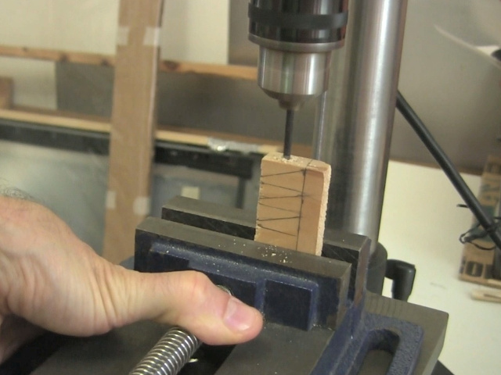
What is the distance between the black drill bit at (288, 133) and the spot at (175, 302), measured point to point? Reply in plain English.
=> They're about 10.2 cm apart.
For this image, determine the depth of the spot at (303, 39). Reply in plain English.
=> 42.4 cm, roughly.
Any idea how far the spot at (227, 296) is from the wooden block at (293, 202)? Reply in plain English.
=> About 5.8 cm apart.
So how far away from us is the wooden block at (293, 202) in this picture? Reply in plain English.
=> 46.0 cm.
